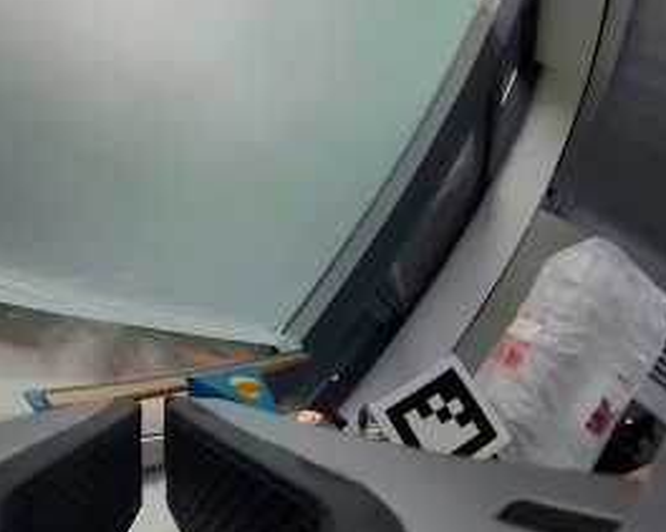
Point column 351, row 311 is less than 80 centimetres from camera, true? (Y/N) N.
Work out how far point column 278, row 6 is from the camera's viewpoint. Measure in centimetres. Roughly 46.7 centimetres.
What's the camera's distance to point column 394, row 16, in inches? 28.9 inches, roughly.
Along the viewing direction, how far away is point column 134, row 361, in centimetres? Roughly 108.6 centimetres.
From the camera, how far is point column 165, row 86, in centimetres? Depth: 38.3 centimetres.
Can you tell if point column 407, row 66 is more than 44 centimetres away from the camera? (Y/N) Y.
